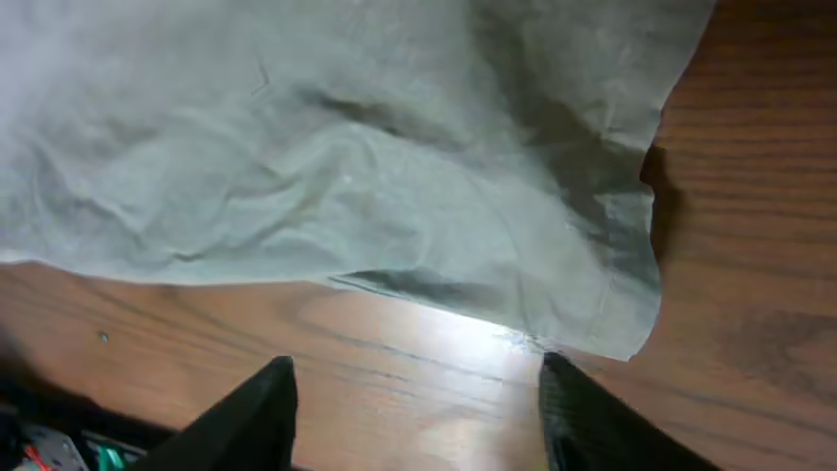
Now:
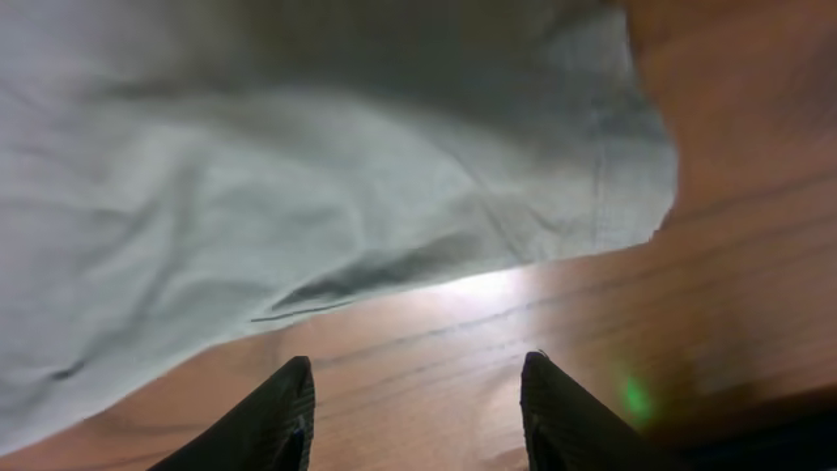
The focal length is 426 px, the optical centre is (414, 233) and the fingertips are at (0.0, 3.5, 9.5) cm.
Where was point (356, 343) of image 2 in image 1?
[356, 332]
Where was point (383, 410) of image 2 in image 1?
[348, 389]
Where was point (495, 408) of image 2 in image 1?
[424, 436]
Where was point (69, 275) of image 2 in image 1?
[221, 197]
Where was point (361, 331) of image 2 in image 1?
[365, 326]
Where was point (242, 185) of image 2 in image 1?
[359, 193]
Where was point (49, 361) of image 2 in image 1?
[179, 245]
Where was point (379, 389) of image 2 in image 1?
[353, 372]
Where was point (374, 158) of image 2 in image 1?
[457, 210]
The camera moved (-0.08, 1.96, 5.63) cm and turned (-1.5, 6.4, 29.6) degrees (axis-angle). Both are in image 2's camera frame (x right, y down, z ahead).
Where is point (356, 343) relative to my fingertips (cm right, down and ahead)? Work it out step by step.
Same point in image 1: (356, 332)
Lens distortion: small, but the shift is too small to rely on once the turn is undone
Estimated depth ≈ 18.5 cm
Right of the camera = (x − centre x) × depth / focal length = (356 − 414) × 18.5 / 426 = -2.5 cm
Down from the camera = (y − centre y) × depth / focal length = (343 − 233) × 18.5 / 426 = 4.8 cm
From the fingertips = (right, down, depth) − fingertips = (-2.5, 4.8, 18.5) − (0.0, 3.5, 9.5) = (-2.5, 1.3, 9.0) cm
Between the fingers? no
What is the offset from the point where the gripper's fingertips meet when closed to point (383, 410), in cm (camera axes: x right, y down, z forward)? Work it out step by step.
Same point in image 1: (348, 389)
Lens distortion: small
With the camera's turn undone = (348, 389) rotated by (1.5, -6.4, -29.6) degrees = (385, 403)
Disparity in y = 403 − 410 = -7 px, too small to triangulate
Estimated depth ≈ 21.0 cm
Right of the camera = (x − centre x) × depth / focal length = (383 − 414) × 21.0 / 426 = -1.5 cm
Down from the camera = (y − centre y) × depth / focal length = (410 − 233) × 21.0 / 426 = 8.7 cm
From the fingertips = (right, down, depth) − fingertips = (-1.5, 8.7, 21.0) − (0.0, 3.5, 9.5) = (-1.5, 5.2, 11.5) cm
Between the fingers? no
